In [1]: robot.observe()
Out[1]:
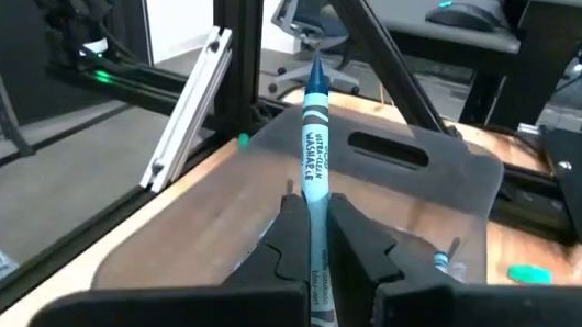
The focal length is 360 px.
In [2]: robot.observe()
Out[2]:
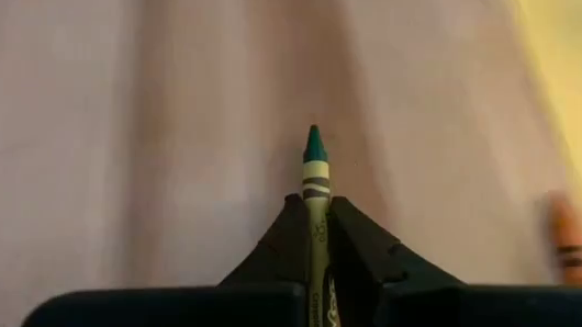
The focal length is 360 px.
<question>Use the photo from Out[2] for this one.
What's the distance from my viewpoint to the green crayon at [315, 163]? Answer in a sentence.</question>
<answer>The depth of the green crayon at [315, 163] is 108mm.</answer>
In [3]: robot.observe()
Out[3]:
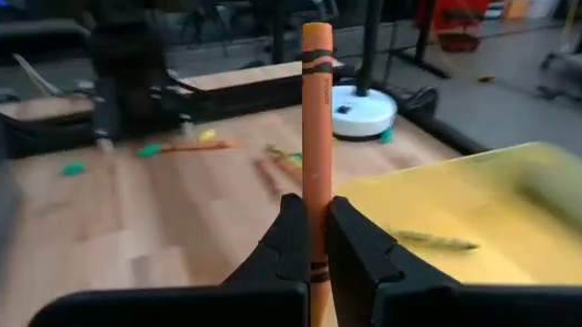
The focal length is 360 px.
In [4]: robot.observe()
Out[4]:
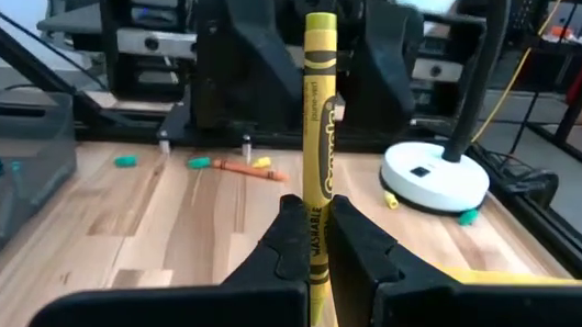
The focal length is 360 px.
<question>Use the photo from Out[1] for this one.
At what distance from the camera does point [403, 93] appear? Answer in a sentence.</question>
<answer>Seen from the camera, point [403, 93] lies at a depth of 272mm.</answer>
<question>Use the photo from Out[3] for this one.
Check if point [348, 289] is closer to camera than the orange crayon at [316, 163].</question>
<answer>Yes.</answer>
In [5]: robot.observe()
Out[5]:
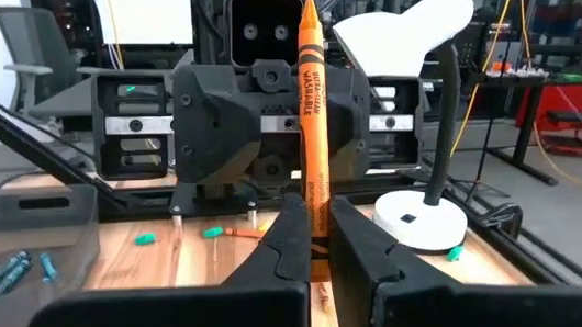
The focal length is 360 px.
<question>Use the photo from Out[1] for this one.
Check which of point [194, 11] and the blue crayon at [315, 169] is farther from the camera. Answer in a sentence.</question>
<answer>Of the pair point [194, 11] and the blue crayon at [315, 169], the one farther out is point [194, 11].</answer>
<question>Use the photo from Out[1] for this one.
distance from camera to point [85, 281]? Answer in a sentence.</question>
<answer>In camera coordinates, point [85, 281] has a depth of 211mm.</answer>
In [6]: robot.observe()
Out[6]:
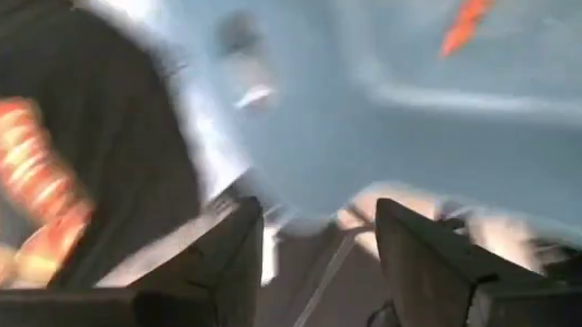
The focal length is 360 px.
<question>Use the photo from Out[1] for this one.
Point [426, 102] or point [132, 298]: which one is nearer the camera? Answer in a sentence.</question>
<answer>Of point [132, 298] and point [426, 102], the one nearer the lens is point [132, 298].</answer>
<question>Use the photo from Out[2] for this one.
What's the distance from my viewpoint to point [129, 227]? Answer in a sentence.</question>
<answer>Along the camera's viewing axis, point [129, 227] is 109mm out.</answer>
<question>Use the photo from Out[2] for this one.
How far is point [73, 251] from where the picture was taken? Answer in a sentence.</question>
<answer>Point [73, 251] sits 105mm from the camera.</answer>
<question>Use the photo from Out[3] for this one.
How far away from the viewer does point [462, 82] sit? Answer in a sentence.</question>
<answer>Seen from the camera, point [462, 82] lies at a depth of 2817mm.</answer>
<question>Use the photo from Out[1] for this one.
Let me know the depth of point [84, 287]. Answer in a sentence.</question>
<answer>Seen from the camera, point [84, 287] lies at a depth of 207mm.</answer>
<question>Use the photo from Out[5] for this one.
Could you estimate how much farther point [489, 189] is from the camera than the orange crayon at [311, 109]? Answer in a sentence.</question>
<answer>The extra depth of point [489, 189] over the orange crayon at [311, 109] is 2385mm.</answer>
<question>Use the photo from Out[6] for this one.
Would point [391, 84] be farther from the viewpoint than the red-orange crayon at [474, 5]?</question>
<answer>Yes.</answer>
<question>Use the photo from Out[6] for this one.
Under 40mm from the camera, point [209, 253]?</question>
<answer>No.</answer>
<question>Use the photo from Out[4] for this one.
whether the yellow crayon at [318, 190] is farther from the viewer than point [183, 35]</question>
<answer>No.</answer>
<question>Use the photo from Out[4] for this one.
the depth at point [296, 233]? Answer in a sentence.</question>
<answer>Point [296, 233] lies at roughly 79mm from the camera.</answer>
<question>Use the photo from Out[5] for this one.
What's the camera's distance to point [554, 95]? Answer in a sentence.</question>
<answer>The camera sees point [554, 95] at a depth of 3034mm.</answer>
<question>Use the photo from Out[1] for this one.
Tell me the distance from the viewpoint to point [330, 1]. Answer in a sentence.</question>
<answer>The z-distance from the camera to point [330, 1] is 267mm.</answer>
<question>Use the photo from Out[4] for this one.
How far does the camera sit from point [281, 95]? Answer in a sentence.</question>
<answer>Point [281, 95] is at a depth of 112mm.</answer>
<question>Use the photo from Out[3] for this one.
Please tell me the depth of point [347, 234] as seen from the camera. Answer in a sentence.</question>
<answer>Point [347, 234] is at a depth of 79mm.</answer>
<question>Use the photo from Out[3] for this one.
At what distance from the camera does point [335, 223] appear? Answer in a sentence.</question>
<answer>The scene depth at point [335, 223] is 87mm.</answer>
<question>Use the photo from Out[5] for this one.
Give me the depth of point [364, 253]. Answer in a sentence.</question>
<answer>Looking through the camera, point [364, 253] is about 70mm away.</answer>
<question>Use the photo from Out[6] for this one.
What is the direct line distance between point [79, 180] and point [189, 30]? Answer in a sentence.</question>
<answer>A straight line from point [79, 180] to point [189, 30] would be 358mm long.</answer>
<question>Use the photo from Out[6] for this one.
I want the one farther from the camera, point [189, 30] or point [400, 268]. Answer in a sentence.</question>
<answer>Seen from the camera, of point [189, 30] and point [400, 268] the further one is point [189, 30].</answer>
